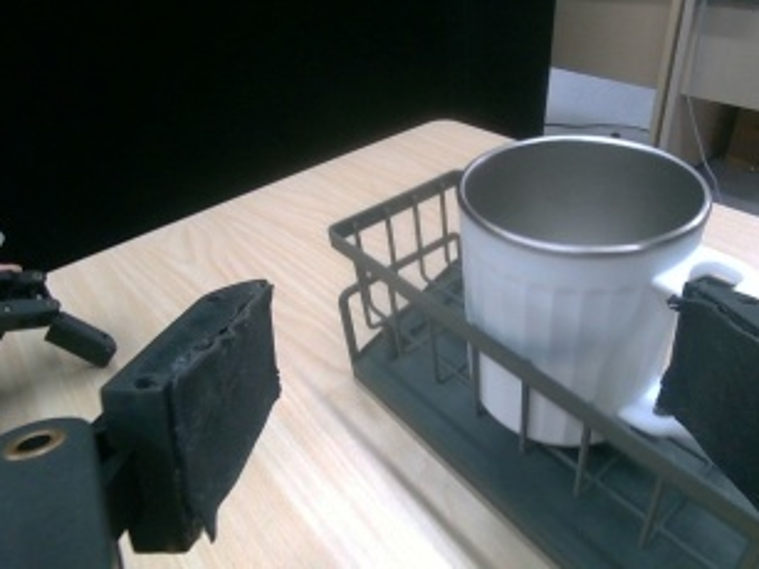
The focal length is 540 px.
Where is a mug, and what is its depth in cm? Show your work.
Location: (584, 206)
Edge pixels: (516, 351), (654, 148)
Apparent size = sqrt((654 - 516)**2 + (351 - 148)**2) = 245 px
Actual size ~ 9.6 cm
Distance = focal length * actual size / apparent size = 540 * 9.6 / 245 = 21.2 cm
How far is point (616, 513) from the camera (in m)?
0.224
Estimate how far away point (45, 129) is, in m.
0.705
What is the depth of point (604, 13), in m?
1.606
